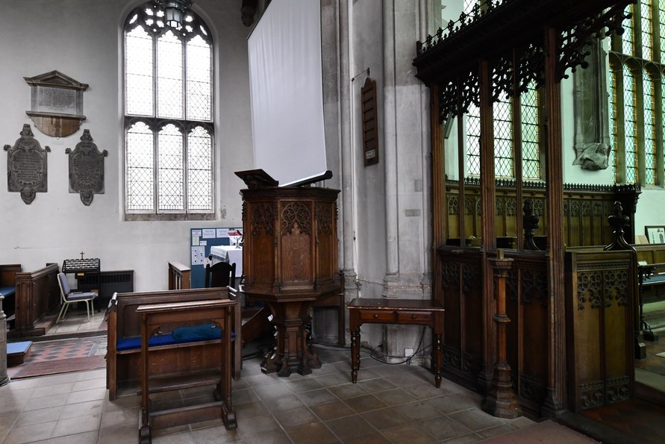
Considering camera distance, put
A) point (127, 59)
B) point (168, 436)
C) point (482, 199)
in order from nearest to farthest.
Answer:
point (168, 436), point (482, 199), point (127, 59)

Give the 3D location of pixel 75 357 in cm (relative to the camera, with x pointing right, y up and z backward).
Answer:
(-290, -153, -461)

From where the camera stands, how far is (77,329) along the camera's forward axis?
6.01 metres

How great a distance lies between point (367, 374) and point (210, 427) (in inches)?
61.6

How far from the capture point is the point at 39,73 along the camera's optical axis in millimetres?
7846

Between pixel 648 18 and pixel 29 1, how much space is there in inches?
487

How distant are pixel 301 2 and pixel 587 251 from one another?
3.95 metres

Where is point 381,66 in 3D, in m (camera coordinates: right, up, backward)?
(0.52, 1.68, -4.53)

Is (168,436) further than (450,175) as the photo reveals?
No

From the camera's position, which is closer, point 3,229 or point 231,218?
point 3,229

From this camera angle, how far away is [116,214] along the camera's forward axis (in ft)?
27.3

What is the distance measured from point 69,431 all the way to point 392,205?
10.6 ft

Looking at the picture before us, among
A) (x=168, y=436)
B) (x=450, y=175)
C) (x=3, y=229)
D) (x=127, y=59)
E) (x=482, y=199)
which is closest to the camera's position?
(x=168, y=436)

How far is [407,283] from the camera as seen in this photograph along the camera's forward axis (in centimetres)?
419

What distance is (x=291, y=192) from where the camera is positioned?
3.90 meters

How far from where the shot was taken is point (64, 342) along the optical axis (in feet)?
17.6

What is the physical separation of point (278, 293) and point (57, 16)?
7942 mm

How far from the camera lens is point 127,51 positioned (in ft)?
28.8

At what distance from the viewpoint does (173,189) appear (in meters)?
9.03

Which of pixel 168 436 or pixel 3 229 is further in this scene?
pixel 3 229

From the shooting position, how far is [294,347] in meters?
3.97

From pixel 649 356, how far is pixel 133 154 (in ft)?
29.6

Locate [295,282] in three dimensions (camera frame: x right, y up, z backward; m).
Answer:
(-0.35, -0.57, -3.90)
